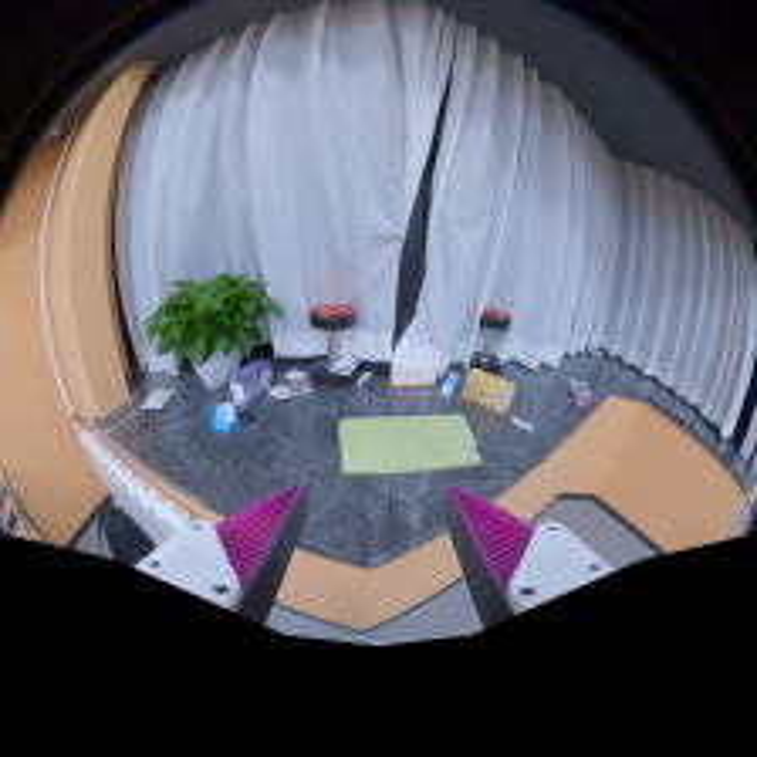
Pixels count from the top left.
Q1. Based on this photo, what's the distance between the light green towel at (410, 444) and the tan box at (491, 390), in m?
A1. 0.377 m.

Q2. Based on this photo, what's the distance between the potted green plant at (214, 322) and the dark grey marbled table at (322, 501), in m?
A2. 0.606 m.

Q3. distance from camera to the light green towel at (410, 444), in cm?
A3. 77.3 cm.

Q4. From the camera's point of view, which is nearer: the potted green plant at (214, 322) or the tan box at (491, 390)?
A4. The potted green plant.

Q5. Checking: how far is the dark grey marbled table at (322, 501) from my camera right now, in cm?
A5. 60.4 cm.

